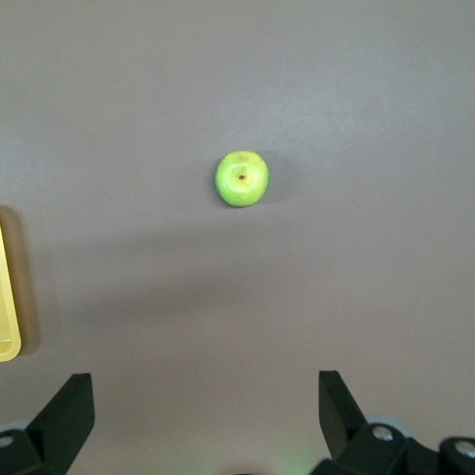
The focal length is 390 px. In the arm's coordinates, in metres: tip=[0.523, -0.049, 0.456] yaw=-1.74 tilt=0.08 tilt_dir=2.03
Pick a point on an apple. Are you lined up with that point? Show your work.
Apple: at (240, 178)
Where the gripper would land: (241, 229)
Offset right in the image: about 0.001 m
Offset up in the image: about 0.080 m
Image right, in the arm's axes = (cos(yaw), sin(yaw)) = (cos(-1.74), sin(-1.74)) = (-0.168, -0.986)
Image up, in the arm's axes = (-sin(yaw), cos(yaw)) = (0.986, -0.168)
Move = offset right * image right + offset up * image up = 0.001 * (-0.168, -0.986) + 0.080 * (0.986, -0.168) = (0.079, -0.014) m
New position = tip + move = (0.523, -0.049) + (0.079, -0.014) = (0.602, -0.063) m
Distance to move = sqrt(0.079^2 + (-0.014)^2) = 0.080 m
Lined up (within 0.02 m)? 0.080 >= 0.02, so no
